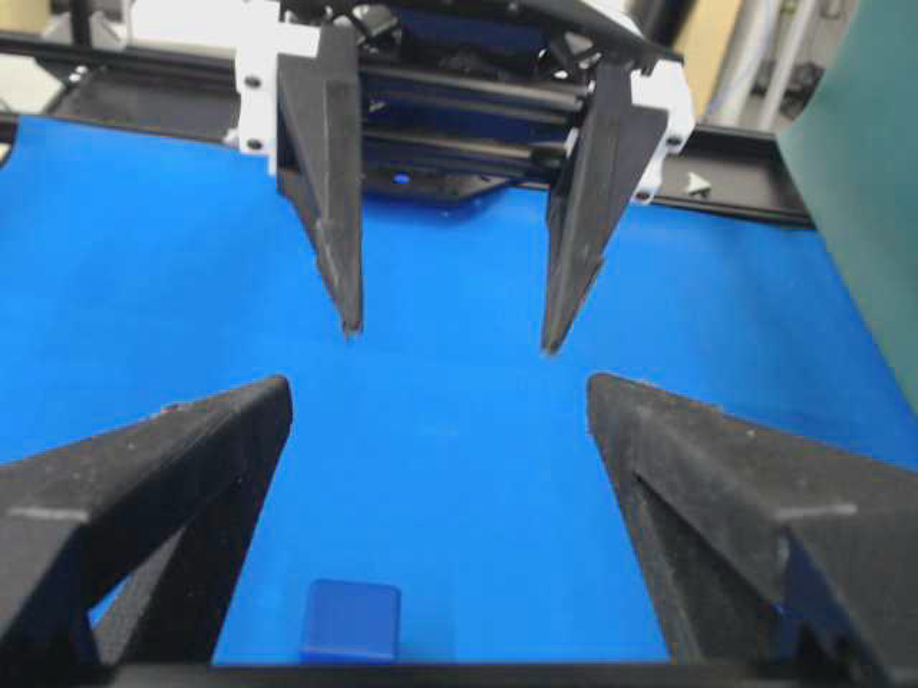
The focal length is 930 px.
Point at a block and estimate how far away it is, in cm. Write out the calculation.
Position in the image: (352, 617)
Opposite edges: (305, 620), (398, 627)
Apparent size = sqrt((398 - 305)^2 + (627 - 620)^2) = 93 px
Physical size ≈ 3.8 cm
Depth = focal length * physical size / apparent size = 930 * 3.8 / 93 = 38.0 cm
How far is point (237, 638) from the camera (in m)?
0.426
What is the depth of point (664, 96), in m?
0.277
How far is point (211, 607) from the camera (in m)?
0.126
